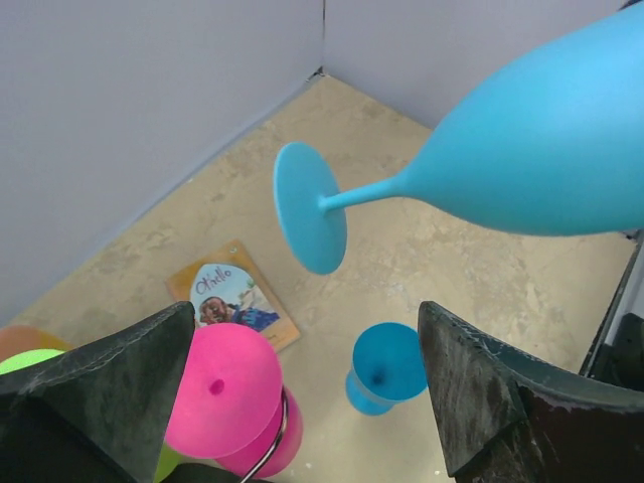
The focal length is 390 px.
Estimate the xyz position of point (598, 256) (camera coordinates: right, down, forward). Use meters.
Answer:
(0.468, 0.019, 0.669)

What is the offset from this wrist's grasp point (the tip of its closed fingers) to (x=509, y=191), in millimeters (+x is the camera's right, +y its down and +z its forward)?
(78, -45, 1)

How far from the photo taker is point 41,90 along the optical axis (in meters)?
0.466

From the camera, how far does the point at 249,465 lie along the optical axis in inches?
11.53

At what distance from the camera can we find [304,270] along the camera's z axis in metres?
0.637

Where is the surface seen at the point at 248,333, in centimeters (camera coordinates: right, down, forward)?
(-4.9, 5.4, 24.0)

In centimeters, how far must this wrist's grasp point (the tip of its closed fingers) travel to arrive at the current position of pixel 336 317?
45.9

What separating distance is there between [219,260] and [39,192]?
261mm

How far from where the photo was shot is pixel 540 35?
1.943ft

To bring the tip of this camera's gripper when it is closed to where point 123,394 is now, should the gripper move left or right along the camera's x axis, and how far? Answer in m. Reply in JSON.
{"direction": "left", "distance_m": 0.042}

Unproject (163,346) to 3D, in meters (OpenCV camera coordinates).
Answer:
(-0.050, 0.031, 0.118)

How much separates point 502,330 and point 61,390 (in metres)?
0.622

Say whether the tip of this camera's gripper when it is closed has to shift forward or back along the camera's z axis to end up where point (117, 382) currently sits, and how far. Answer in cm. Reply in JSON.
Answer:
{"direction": "back", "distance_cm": 5.6}

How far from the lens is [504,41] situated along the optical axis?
632 millimetres

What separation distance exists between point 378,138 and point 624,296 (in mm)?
508

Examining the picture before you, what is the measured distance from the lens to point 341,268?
641 mm

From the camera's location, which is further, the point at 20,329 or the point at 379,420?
the point at 379,420

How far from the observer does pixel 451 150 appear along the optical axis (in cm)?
16.2

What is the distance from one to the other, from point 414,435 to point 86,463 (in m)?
0.512

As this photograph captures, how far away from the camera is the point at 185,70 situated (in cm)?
61.8

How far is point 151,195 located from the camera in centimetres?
69.0

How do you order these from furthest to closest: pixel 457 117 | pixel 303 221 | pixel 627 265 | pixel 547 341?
1. pixel 627 265
2. pixel 547 341
3. pixel 303 221
4. pixel 457 117

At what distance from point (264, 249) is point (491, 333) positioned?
1.255ft

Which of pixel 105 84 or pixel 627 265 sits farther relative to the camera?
pixel 627 265

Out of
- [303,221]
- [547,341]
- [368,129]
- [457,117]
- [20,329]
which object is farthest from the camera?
[368,129]

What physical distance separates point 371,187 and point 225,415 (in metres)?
0.148

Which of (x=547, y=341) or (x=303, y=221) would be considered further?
(x=547, y=341)
